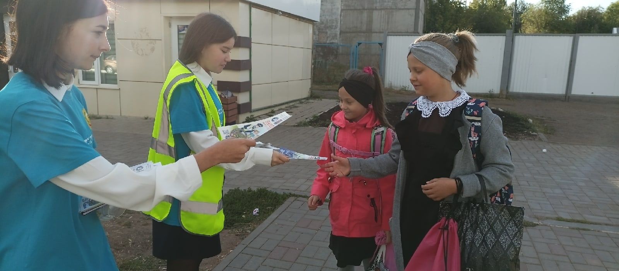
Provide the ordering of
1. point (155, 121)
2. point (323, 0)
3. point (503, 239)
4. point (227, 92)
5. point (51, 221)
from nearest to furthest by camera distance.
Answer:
point (51, 221) → point (503, 239) → point (155, 121) → point (227, 92) → point (323, 0)

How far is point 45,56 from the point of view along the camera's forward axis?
1.50 meters

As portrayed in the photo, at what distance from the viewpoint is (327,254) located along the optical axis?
12.7 feet

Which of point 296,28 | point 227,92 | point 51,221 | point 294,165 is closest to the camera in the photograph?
point 51,221

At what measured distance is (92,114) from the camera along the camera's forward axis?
1097 centimetres

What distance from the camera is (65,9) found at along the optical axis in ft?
4.97

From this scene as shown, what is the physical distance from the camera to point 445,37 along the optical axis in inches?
91.7

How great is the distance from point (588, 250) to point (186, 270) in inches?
143

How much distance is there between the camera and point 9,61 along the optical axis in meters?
1.56

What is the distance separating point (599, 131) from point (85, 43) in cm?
1180

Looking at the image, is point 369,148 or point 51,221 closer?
point 51,221

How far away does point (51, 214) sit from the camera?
150cm

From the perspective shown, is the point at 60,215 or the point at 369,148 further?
the point at 369,148

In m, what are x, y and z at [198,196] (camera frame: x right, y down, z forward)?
(-0.59, 0.32, 2.29)

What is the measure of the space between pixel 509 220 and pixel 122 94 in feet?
33.8

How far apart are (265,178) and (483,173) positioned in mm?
4253

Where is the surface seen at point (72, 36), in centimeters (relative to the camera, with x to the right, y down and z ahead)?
(-86, -36, 157)

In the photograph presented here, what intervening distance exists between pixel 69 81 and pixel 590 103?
59.0ft

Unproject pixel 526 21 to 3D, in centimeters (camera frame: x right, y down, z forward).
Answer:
(2384, -1257, 4775)

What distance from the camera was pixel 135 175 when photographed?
1.55 m

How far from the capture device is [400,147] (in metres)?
2.62

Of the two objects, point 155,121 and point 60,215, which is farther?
point 155,121

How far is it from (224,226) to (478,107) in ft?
9.84
